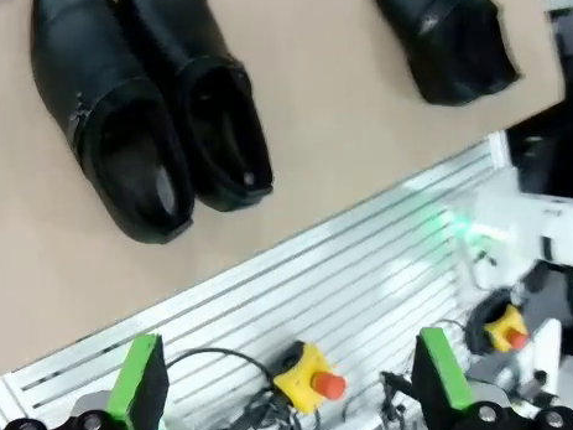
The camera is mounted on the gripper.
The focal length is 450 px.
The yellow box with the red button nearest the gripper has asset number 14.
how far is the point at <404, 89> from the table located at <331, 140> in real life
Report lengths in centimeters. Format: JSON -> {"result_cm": 13.7}
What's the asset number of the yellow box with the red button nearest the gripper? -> Its asset number is 14.
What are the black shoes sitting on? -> They're sitting on a flat tan surface.
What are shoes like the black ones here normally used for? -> They're worn on the feet to cover and protect them when walking.
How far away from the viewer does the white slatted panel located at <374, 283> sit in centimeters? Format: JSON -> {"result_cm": 74.0}
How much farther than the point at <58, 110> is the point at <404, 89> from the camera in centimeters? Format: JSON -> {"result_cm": 23.3}
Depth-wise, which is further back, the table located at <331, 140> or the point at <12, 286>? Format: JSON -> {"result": "table located at <331, 140>"}
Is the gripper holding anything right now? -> No, the jaws are open with nothing held between them.
